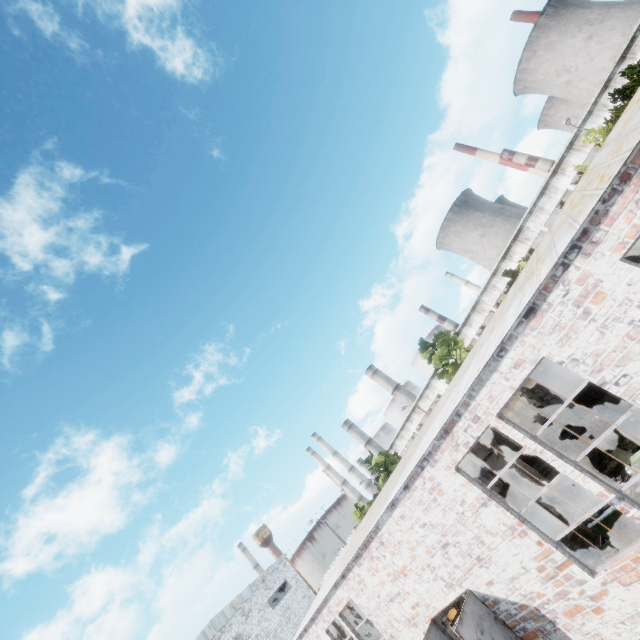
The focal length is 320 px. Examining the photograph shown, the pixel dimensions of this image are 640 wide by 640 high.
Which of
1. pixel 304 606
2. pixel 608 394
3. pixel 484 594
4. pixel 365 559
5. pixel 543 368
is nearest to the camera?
pixel 484 594

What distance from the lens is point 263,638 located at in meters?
32.0

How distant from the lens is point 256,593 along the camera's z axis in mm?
34812

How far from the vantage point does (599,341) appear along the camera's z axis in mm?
5609

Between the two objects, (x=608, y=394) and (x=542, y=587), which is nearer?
(x=542, y=587)

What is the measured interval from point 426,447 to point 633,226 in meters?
6.23

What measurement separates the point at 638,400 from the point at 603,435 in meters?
0.96

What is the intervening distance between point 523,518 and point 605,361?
4.23 meters

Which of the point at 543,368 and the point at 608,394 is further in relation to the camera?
the point at 543,368

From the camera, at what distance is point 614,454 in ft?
31.5

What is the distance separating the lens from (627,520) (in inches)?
277

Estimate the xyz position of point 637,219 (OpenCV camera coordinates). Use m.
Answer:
(4.91, -1.55, 4.95)

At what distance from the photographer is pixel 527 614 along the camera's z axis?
7762mm

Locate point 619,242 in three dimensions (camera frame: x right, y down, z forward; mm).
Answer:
(4811, -1245, 5141)

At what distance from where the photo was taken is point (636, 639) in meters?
6.40

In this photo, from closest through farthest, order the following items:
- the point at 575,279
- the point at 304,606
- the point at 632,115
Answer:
the point at 575,279, the point at 632,115, the point at 304,606

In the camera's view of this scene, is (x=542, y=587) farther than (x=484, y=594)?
No

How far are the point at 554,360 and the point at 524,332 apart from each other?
2.35 ft

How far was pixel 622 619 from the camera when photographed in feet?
21.2

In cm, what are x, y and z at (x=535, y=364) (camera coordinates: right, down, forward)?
(426, 88, 632)

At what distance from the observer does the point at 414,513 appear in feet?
30.2

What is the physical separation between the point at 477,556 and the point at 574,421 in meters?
9.20

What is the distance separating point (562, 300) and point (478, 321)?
36477 mm
